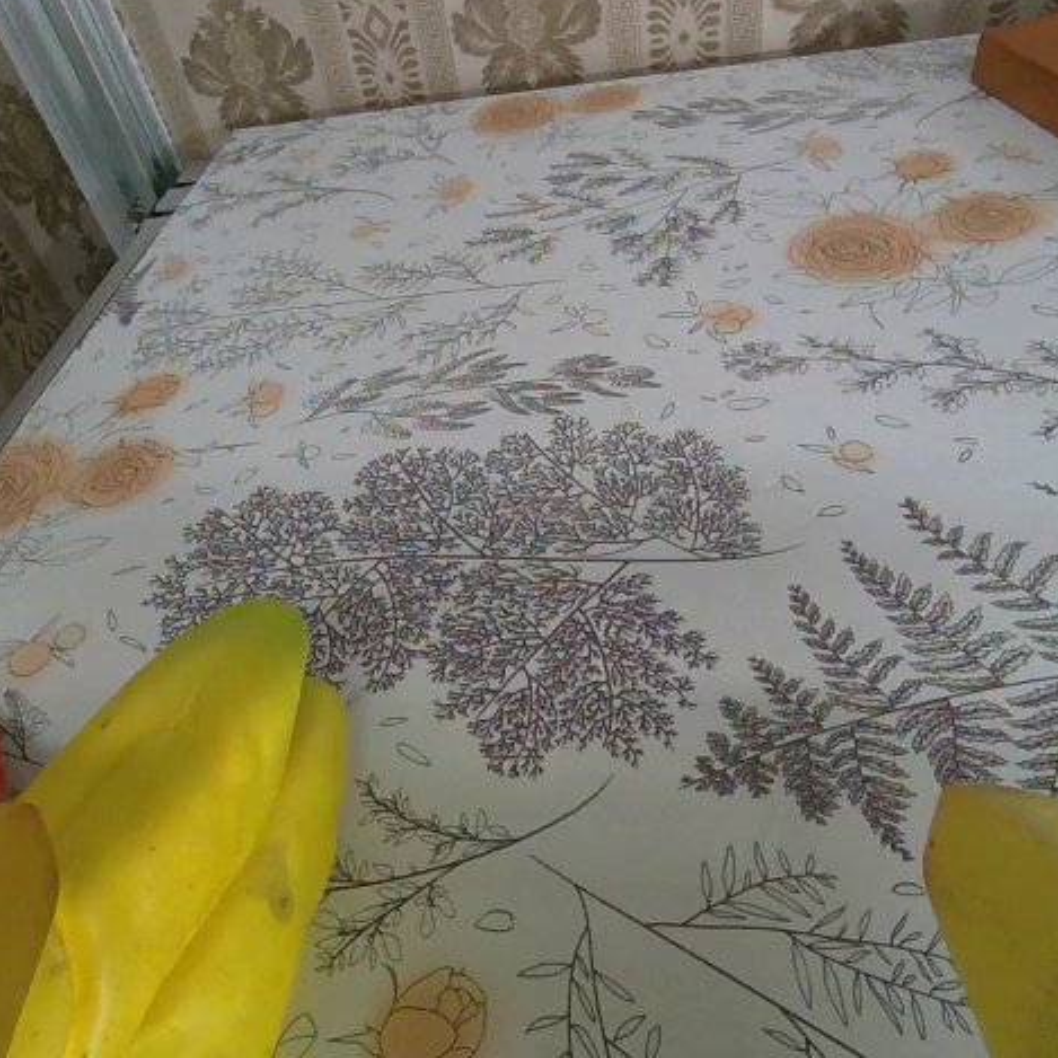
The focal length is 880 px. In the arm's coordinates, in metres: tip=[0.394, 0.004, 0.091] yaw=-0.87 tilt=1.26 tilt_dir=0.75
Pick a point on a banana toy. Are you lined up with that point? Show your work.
Banana toy: at (204, 810)
Where the gripper would land, going straight down: (565, 1044)
Error right in the picture ~ -0.046 m
Error up in the picture ~ 0.021 m
Picture right, in the arm's axes = (cos(yaw), sin(yaw)) = (cos(-0.87), sin(-0.87)) = (0.645, -0.764)
Picture up, in the arm's axes = (-sin(yaw), cos(yaw)) = (0.764, 0.645)
Move = error right * picture right + error up * picture up = -0.046 * (0.645, -0.764) + 0.021 * (0.764, 0.645) = (-0.014, 0.049) m
New position = tip + move = (0.394, 0.004) + (-0.014, 0.049) = (0.380, 0.053) m
Length of the move = sqrt((-0.014)**2 + 0.049**2) = 0.051 m
Lined up (within 0.02 m)? 0.051 >= 0.02, so no
